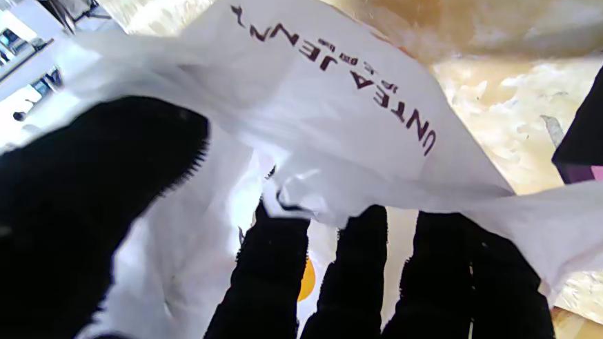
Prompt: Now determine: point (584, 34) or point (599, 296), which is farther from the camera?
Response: point (599, 296)

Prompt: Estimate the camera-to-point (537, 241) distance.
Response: 11.0 centimeters

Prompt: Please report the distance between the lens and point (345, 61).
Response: 9.5 centimeters

